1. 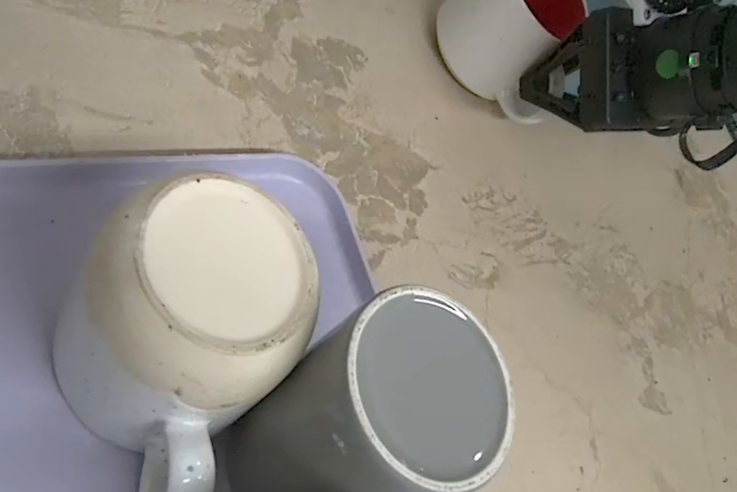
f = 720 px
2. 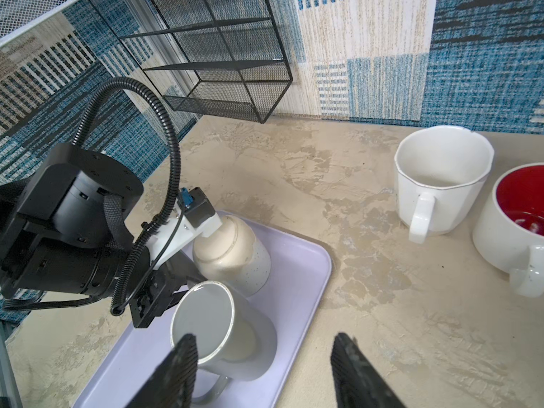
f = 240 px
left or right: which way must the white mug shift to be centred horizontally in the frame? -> Left
